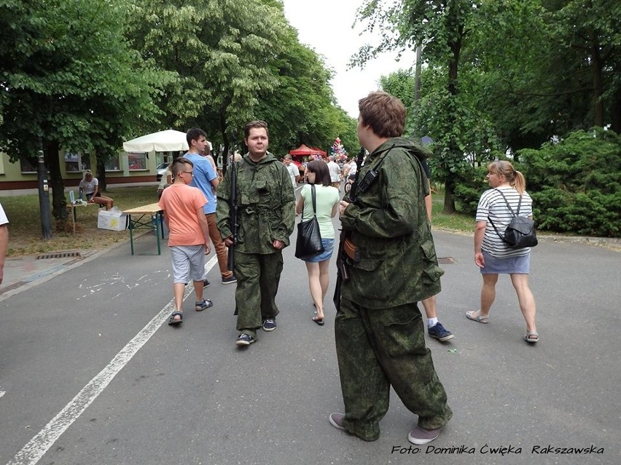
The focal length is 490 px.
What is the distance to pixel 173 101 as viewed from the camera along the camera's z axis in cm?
2039

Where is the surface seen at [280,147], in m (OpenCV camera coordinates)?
(-2.13, -6.16, 35.19)

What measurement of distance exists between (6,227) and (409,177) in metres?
2.95

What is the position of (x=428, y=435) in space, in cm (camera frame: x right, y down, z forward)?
(67, 116, 278)

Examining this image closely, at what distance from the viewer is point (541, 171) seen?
1075cm

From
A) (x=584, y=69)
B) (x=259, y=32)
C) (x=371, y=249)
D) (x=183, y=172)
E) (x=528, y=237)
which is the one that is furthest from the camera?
(x=259, y=32)

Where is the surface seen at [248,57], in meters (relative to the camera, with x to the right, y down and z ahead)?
(-2.80, -7.96, 22.17)

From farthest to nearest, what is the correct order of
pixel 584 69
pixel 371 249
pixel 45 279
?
pixel 584 69
pixel 45 279
pixel 371 249

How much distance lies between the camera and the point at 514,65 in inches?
641

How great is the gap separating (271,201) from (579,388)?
2.82 meters

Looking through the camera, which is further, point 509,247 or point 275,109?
point 275,109

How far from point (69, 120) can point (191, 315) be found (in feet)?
21.2

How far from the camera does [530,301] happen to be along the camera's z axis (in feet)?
14.2

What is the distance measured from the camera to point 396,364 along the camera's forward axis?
2668 millimetres

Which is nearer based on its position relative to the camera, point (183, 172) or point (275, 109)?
point (183, 172)

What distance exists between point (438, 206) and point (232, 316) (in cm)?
1173

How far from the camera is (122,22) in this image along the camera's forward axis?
10570mm

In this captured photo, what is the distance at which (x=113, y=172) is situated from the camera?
33.8m

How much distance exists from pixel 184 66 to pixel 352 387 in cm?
2145

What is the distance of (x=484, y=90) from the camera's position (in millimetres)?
18328

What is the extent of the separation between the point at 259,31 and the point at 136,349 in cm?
2151

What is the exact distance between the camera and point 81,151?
33.9 feet

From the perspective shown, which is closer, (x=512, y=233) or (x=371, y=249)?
(x=371, y=249)
